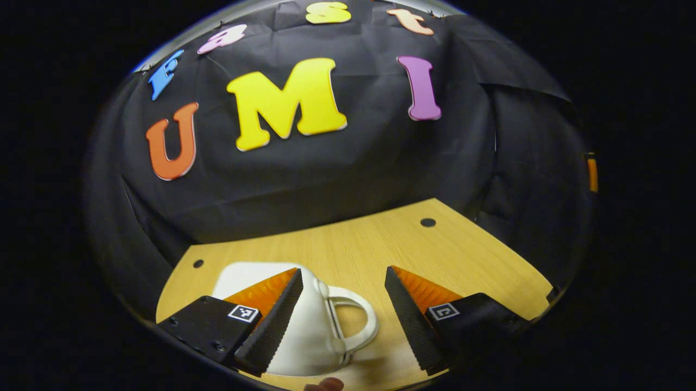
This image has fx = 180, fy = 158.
Query: depth from camera for the spot at pixel <439, 260>
(in millimetres)
Result: roughly 354 mm
Query: What's the difference between how far the spot at pixel <381, 162> is and how far the table @ <380, 244> is from the camera? (in millimetres)
Result: roughly 78 mm
Query: For this image, determine the depth of the spot at pixel <348, 144>. (in millimetres)
Result: roughly 485 mm
Query: What's the 3D distance the spot at pixel <260, 157> to the table @ <380, 244>? (in millimetres)
Result: roughly 442 mm
Query: Please compare the spot at pixel <212, 281> and the spot at pixel <483, 184> and say which is nearer to the camera.
Result: the spot at pixel <212, 281>
